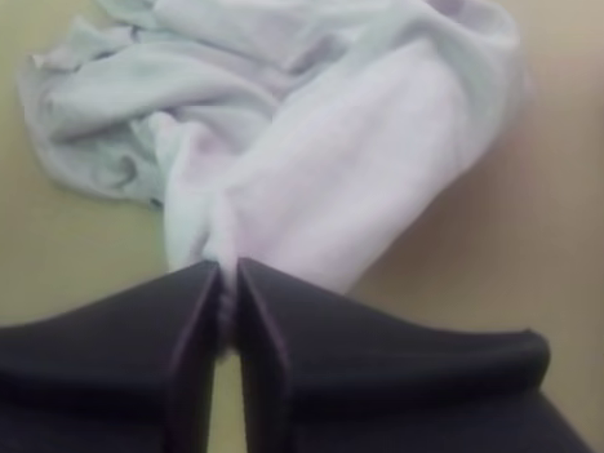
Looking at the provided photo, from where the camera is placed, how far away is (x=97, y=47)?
0.403m

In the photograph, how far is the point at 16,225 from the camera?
0.432 meters

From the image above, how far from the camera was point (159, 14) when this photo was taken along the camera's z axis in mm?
362

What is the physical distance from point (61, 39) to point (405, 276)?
475mm

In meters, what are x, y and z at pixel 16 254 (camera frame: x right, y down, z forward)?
(-0.318, 0.044, 0.426)

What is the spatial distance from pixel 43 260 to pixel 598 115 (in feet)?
1.735

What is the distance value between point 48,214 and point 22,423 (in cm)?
45.2

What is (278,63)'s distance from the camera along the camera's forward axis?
33.3 centimetres

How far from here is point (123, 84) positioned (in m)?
0.368

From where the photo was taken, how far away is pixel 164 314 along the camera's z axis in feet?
0.207

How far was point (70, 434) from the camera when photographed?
36mm

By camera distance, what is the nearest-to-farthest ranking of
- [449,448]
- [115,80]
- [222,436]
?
[449,448] < [222,436] < [115,80]

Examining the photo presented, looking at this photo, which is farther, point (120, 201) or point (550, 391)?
point (120, 201)

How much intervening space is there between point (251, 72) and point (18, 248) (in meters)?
0.328

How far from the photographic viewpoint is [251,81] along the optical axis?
334mm

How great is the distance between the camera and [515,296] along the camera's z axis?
283mm

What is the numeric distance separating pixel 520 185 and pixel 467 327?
0.105 metres

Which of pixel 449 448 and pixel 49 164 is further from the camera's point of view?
pixel 49 164

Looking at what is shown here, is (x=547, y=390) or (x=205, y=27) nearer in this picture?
(x=547, y=390)

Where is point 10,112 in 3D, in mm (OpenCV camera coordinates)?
(-372, -137, 467)

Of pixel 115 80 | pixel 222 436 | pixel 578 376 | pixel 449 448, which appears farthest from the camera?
pixel 115 80

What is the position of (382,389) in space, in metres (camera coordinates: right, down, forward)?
(0.008, 0.016, 0.042)

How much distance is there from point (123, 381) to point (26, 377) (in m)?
0.010
